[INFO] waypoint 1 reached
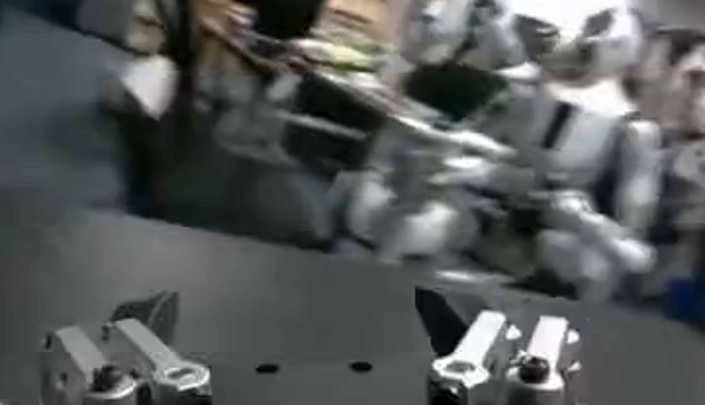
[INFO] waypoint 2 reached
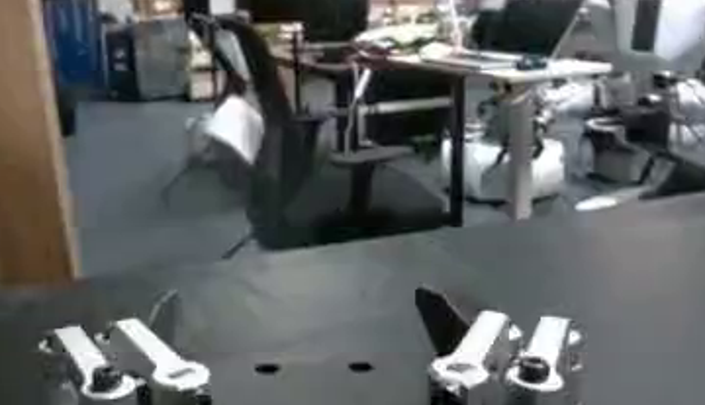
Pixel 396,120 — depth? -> Roughly 3.9m from the viewpoint.
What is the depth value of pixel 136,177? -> Somewhere near 3.8m.
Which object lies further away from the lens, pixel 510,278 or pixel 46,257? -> I think pixel 46,257.
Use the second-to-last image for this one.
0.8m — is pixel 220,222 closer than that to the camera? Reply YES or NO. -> NO
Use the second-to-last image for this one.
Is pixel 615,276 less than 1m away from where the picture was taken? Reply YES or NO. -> NO
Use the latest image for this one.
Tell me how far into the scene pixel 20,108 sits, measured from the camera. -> About 1.0m from the camera.
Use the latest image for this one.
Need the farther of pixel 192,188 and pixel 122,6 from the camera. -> pixel 122,6
